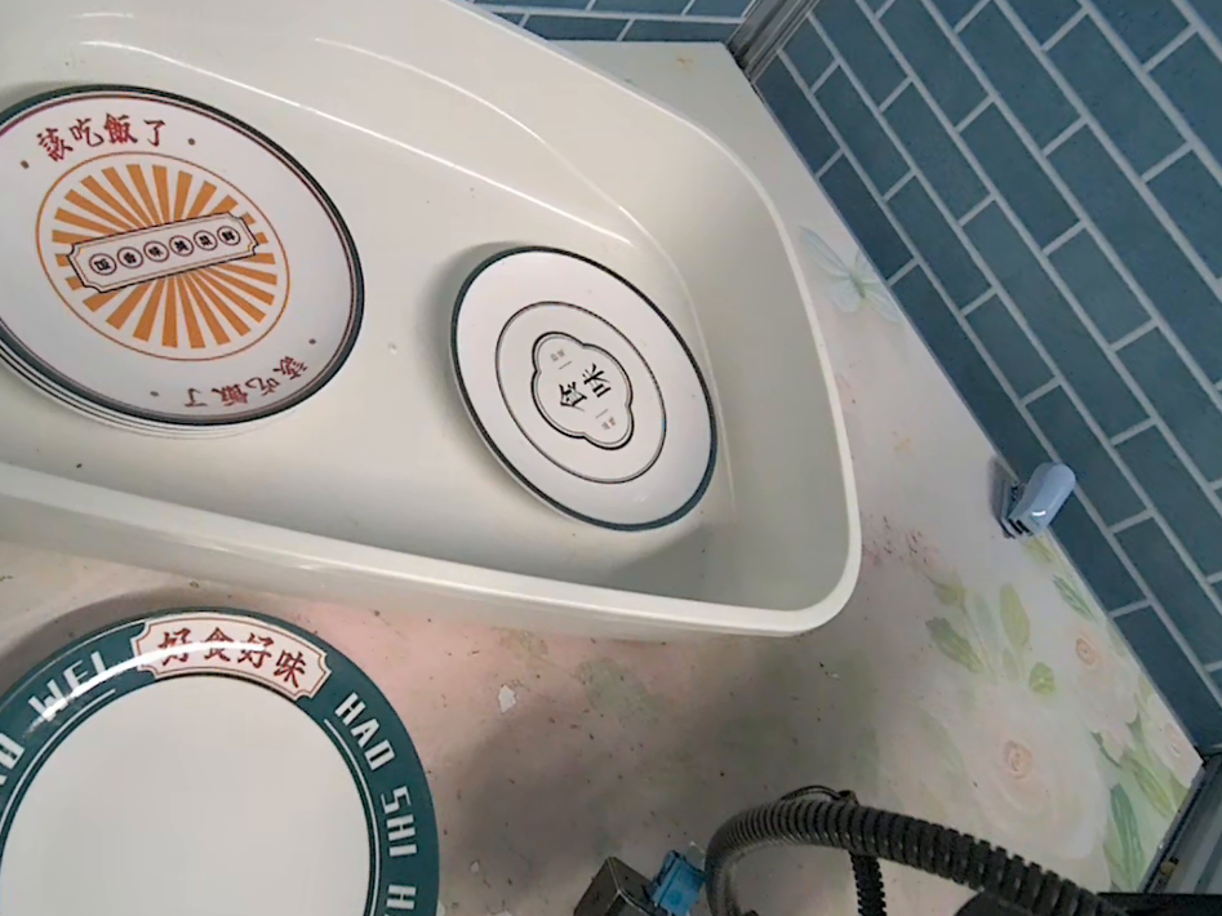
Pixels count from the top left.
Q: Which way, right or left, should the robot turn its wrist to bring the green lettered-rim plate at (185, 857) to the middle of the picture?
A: left
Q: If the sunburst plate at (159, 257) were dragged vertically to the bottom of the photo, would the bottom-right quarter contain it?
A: no
